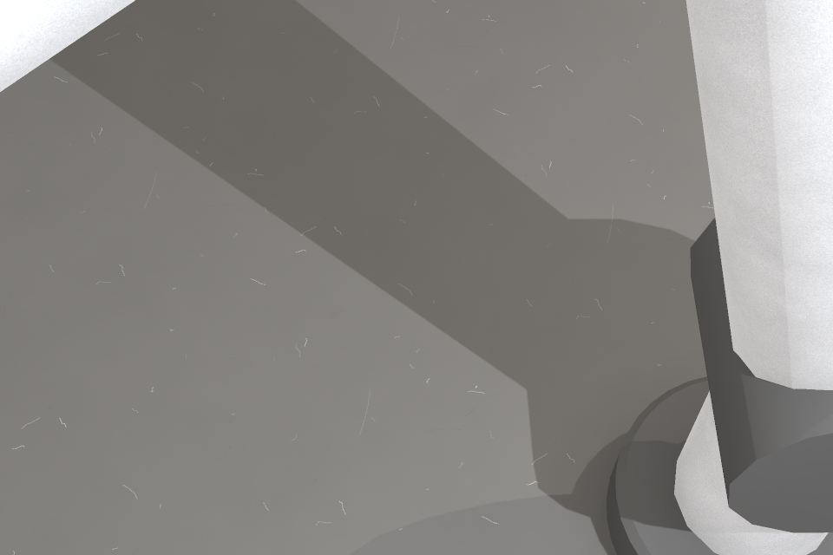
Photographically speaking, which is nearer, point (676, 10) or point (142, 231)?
point (142, 231)

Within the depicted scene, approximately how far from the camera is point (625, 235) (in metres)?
0.834

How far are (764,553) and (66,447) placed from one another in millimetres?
341

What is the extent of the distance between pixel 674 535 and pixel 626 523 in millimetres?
23

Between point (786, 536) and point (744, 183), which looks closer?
point (744, 183)

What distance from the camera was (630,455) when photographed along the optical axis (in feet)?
2.370

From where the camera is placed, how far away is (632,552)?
70.5 cm

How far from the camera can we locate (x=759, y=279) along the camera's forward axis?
502 mm

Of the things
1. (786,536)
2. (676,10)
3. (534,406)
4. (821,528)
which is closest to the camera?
(821,528)

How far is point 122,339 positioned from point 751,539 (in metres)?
0.333

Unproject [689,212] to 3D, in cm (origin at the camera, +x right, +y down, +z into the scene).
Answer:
(15.3, -3.6, 84.4)

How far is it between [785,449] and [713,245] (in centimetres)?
9.9

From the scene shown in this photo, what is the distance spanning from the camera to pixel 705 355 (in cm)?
62.3

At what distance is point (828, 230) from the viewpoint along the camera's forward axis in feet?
1.503

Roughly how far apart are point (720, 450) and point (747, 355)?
0.172ft

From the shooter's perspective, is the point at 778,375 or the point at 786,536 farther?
the point at 786,536

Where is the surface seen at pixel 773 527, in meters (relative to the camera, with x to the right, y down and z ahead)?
(0.146, 0.102, 0.613)

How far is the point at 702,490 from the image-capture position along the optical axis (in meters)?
0.675

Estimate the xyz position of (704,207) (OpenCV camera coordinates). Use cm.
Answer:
(16.2, -3.9, 84.7)

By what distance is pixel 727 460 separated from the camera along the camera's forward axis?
57.9cm

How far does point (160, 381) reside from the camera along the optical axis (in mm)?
770

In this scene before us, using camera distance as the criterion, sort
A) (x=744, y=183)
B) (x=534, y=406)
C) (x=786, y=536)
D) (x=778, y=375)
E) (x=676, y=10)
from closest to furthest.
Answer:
(x=744, y=183) → (x=778, y=375) → (x=786, y=536) → (x=534, y=406) → (x=676, y=10)

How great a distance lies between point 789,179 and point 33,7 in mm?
267
